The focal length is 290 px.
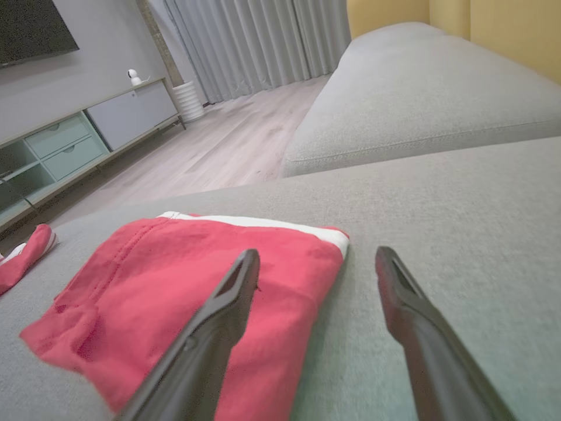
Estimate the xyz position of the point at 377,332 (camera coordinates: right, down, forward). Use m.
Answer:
(0.056, 0.071, 0.156)

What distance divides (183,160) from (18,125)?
1.07 metres

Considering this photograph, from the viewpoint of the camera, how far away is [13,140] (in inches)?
69.31

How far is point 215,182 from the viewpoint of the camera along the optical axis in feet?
5.16

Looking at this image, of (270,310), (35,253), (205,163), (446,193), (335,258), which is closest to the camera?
(270,310)

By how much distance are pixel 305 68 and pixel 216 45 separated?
109.3cm

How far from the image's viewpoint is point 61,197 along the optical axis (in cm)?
228.0

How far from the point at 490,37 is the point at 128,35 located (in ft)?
10.34

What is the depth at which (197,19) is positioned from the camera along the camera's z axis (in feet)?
11.58

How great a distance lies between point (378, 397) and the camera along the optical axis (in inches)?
5.10

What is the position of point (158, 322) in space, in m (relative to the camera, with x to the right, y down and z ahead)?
(-0.064, 0.059, 0.154)

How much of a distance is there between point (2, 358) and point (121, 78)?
313.4 cm

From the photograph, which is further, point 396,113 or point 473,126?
point 396,113

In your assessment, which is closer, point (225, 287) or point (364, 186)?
point (225, 287)

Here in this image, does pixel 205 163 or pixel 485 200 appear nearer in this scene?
pixel 485 200

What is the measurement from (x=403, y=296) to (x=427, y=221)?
0.531ft

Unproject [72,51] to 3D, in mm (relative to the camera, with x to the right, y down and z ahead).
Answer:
(-1571, -1202, 2394)

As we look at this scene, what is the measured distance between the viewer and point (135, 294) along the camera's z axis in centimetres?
17.6

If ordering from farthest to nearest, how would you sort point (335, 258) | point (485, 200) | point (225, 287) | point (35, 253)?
1. point (35, 253)
2. point (485, 200)
3. point (335, 258)
4. point (225, 287)

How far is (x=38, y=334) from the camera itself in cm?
15.6

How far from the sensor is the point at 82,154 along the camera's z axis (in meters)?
2.10

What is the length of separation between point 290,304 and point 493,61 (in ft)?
2.63

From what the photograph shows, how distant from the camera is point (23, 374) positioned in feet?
0.77
